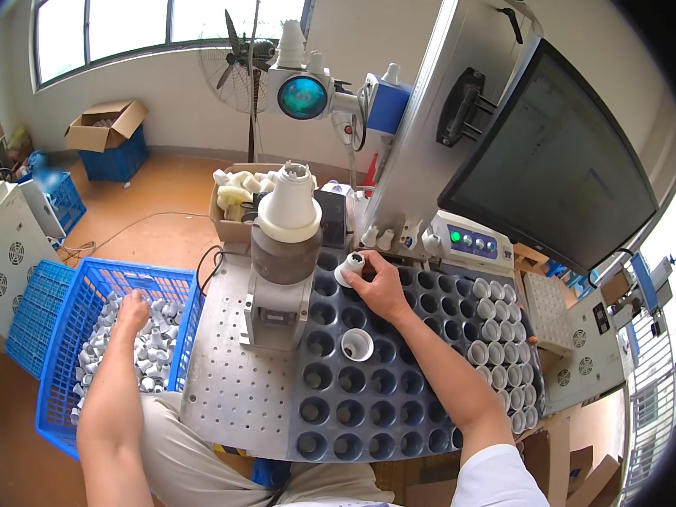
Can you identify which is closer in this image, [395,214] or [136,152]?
[395,214]

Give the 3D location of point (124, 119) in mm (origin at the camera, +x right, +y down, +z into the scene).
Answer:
(-1550, -1046, 1241)

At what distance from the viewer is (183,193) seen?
1684mm

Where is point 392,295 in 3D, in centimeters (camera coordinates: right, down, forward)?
(8.9, 6.8, 41.3)

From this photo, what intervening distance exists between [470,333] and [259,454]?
46.7 cm

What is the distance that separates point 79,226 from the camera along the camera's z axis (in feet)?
3.878

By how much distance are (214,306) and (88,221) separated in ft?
6.089

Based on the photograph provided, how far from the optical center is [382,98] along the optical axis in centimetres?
42.4

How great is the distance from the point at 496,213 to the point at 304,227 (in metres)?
0.317

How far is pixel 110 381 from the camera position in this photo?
196 mm

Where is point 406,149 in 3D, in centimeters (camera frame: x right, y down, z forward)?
(11.9, -17.8, 41.0)

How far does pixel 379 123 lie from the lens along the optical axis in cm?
47.4

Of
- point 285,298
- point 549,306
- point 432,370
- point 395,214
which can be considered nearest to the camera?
point 285,298

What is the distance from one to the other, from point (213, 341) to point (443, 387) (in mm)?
387

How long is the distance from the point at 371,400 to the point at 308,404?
0.094 metres

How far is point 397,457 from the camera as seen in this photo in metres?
0.295

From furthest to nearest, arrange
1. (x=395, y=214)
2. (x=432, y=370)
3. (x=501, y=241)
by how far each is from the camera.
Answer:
(x=501, y=241)
(x=395, y=214)
(x=432, y=370)

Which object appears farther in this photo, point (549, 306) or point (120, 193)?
point (120, 193)

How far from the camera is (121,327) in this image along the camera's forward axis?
0.296m

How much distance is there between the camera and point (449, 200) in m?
0.367

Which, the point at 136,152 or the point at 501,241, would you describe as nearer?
the point at 501,241

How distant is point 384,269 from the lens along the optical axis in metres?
0.419

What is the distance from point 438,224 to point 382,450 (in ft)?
1.754
